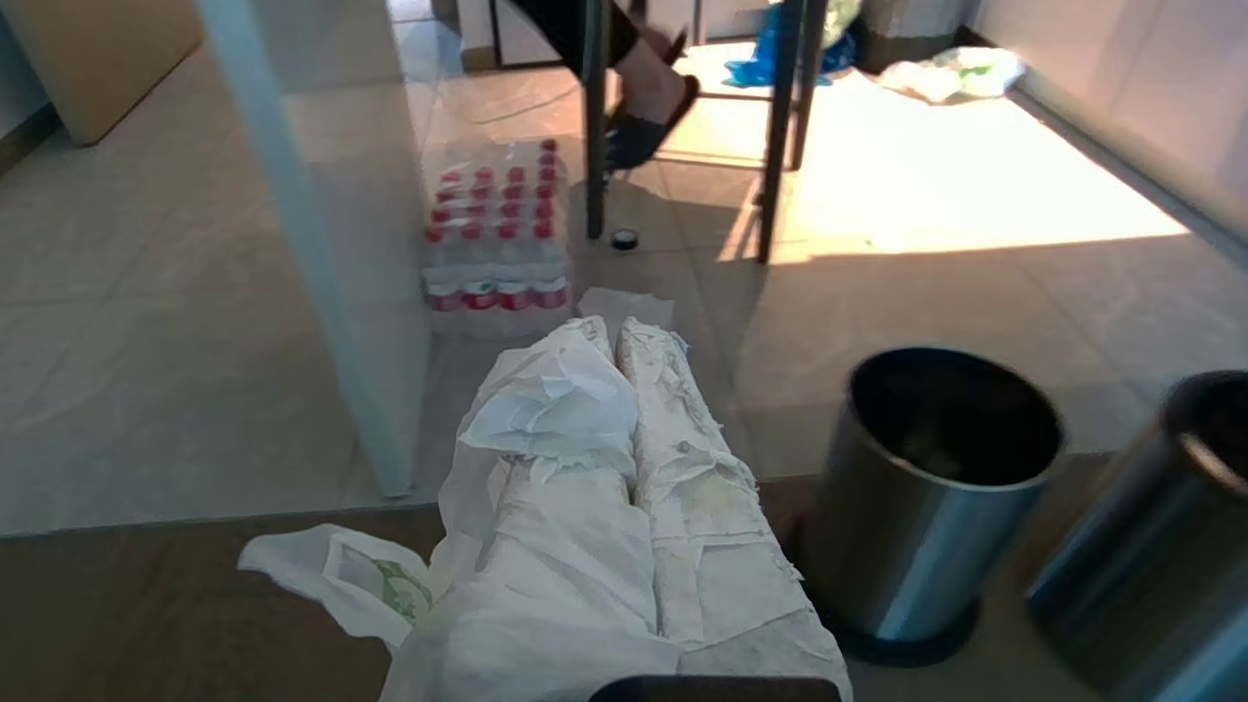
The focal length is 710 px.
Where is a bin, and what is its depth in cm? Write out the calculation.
Location: (948, 431)
Opposite edges: (875, 660), (974, 356)
Size in pixels = sqrt((974 - 875)^2 + (660 - 356)^2) = 320 px
Physical size: about 35.8 cm
Depth = focal length * physical size / size in pixels = 710 * 35.8 / 320 = 79.4 cm
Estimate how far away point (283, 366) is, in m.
1.265
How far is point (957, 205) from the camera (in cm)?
151.2
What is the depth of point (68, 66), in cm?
198.8
